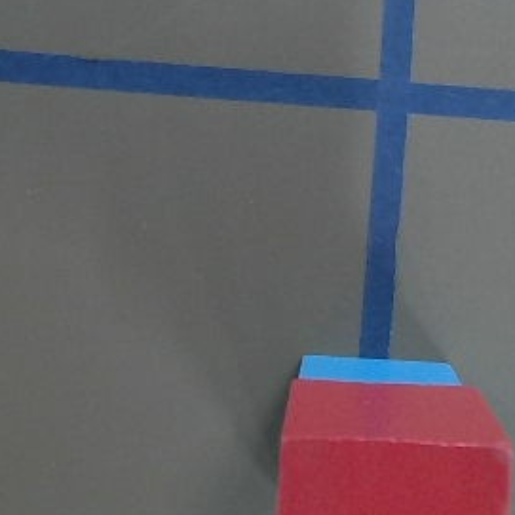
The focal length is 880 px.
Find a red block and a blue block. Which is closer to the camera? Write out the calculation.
Red block: at (375, 455), depth ≈ 20.2 cm
Blue block: at (316, 367), depth ≈ 27.5 cm
Compare the depths: 20.2 < 27.5
Closer to the camera: red block
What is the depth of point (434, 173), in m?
0.29
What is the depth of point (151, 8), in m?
0.28
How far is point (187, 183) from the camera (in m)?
0.28
